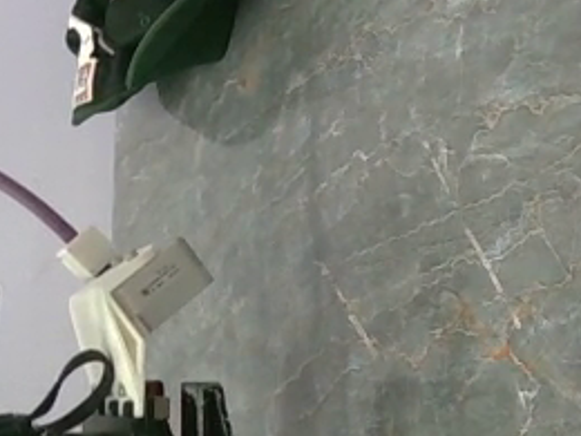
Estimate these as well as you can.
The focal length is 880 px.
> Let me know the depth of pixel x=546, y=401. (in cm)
approx. 27.7 centimeters
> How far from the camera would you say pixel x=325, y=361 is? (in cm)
approx. 40.5 centimeters
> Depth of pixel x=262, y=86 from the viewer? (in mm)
approx. 489 millimeters
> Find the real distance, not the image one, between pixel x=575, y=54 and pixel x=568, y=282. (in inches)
approx. 2.9 inches
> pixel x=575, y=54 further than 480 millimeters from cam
no
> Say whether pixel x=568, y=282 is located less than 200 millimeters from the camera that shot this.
no
